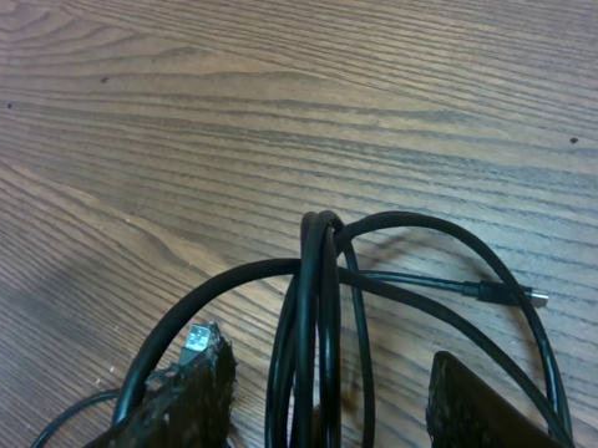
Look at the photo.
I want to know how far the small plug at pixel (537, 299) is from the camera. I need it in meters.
0.177 meters.
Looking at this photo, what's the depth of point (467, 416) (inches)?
2.7 inches.
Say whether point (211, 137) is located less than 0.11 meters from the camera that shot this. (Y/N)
N.
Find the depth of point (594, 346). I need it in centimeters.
16.6 centimeters.
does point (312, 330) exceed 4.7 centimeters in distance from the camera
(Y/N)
Y.
